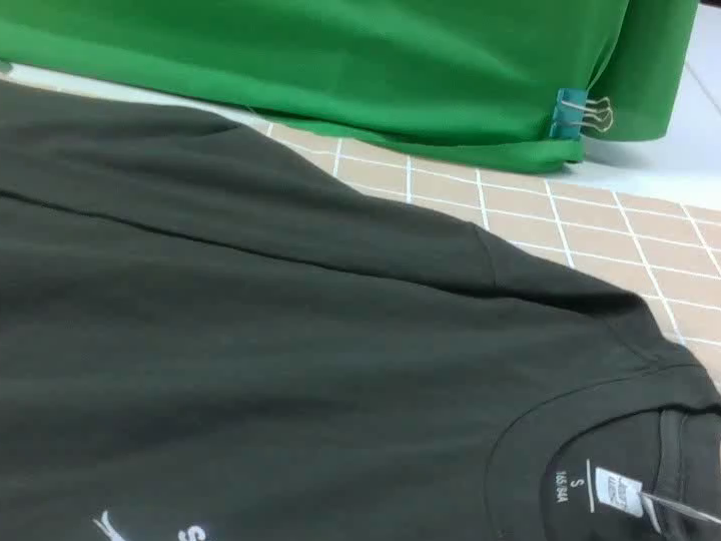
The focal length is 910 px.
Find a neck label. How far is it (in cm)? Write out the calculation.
Position in the image: (619, 490)
Edges: (594, 483), (642, 500)
Size in pixels = sqrt((642 - 594)**2 + (500 - 483)**2) = 51 px
Actual size ~ 2.0 cm
Distance = focal length * actual size / size in pixels = 910 * 2.0 / 51 = 35.7 cm
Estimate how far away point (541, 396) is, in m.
0.418
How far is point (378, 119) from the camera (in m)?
0.628
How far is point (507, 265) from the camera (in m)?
0.499
